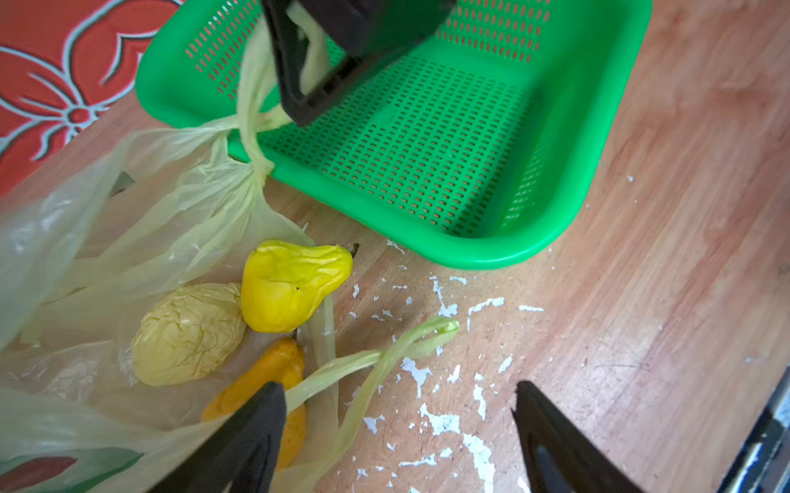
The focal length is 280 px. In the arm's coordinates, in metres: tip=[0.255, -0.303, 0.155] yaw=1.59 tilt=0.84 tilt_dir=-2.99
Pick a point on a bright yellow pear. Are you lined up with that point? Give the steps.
Bright yellow pear: pixel (294, 286)
Where the gripper would land if lowered straight down: (424, 369)
Gap right in the picture ≈ -0.091 m
Gap up in the picture ≈ 0.056 m
Picture right, in the arm's axes = (cos(yaw), sin(yaw)) = (cos(1.59), sin(1.59)) = (-0.019, 1.000)
Picture up, in the arm's axes = (-sin(yaw), cos(yaw)) = (-1.000, -0.019)
Move = gap right × picture right + gap up × picture up = -0.091 × (-0.019, 1.000) + 0.056 × (-1.000, -0.019) = (-0.054, -0.092) m
Goal = tip + move = (0.255, -0.303) + (-0.054, -0.092) = (0.201, -0.395) m
Distance to move = √((-0.054)² + (-0.092)²) = 0.107 m
Lined up (within 0.02 m)? 0.107 ≥ 0.02, so no
